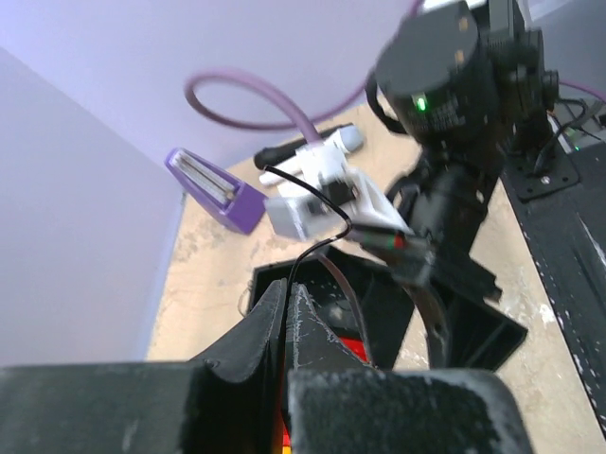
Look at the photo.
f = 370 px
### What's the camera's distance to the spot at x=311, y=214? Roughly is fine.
Approx. 8 in.

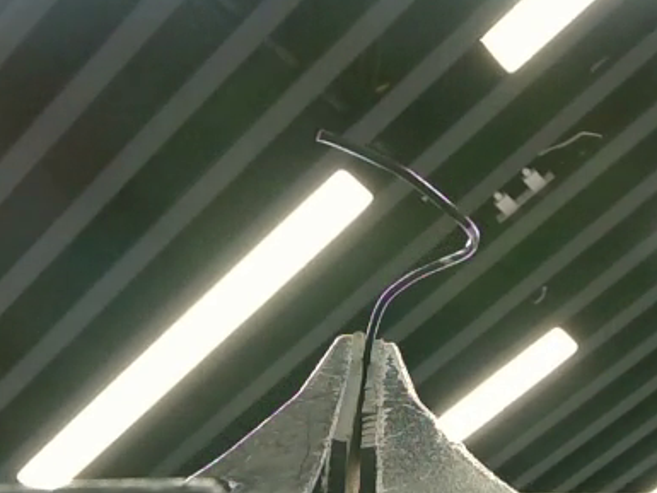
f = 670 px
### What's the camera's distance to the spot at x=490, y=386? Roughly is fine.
Approx. 69 in.

